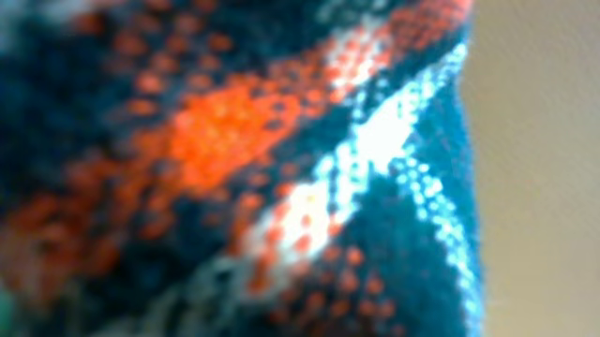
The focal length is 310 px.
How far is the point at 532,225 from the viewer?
0.367 m

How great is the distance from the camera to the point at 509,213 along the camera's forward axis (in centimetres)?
36.3

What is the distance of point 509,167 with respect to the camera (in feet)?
1.094

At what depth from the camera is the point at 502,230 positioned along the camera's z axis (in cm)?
37.7

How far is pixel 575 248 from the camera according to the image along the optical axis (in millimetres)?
378
